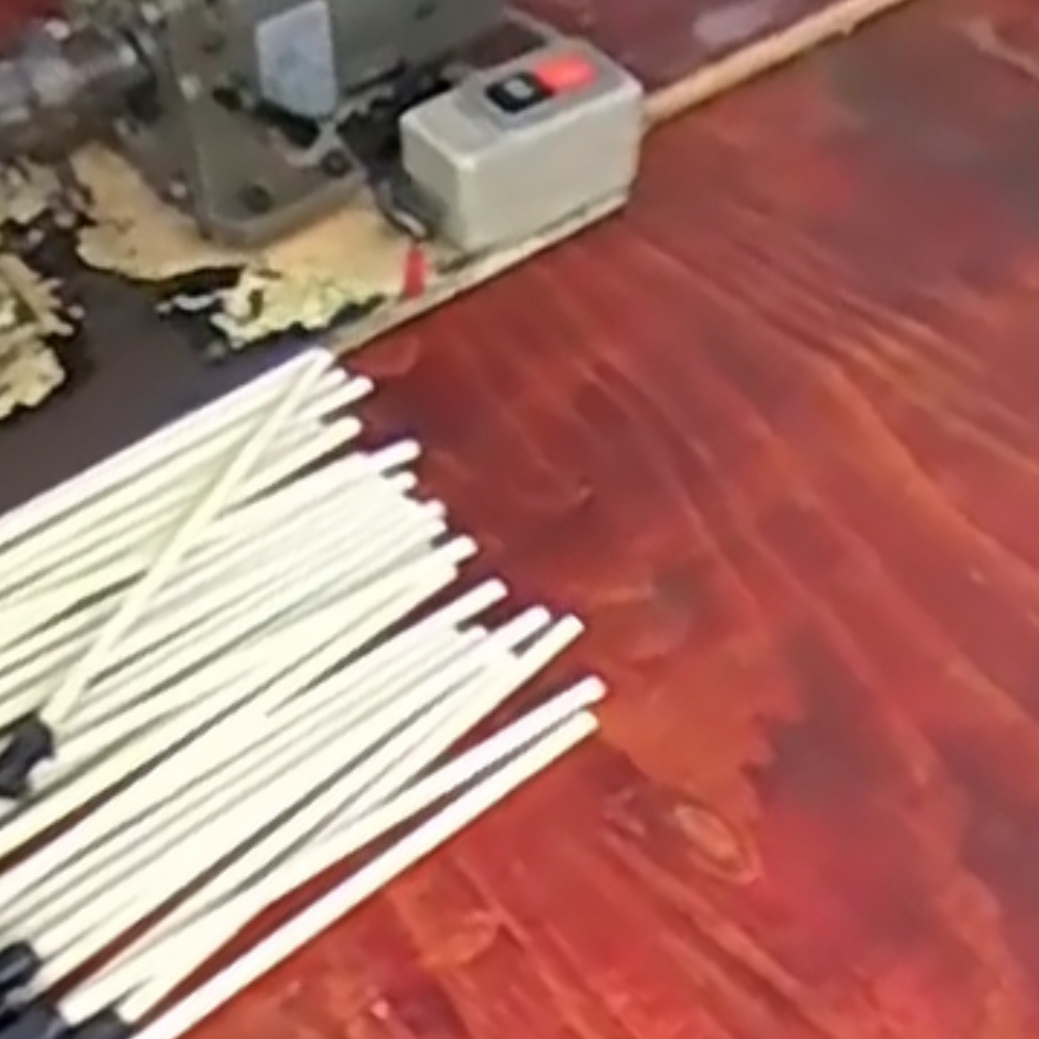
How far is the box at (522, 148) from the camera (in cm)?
67.1
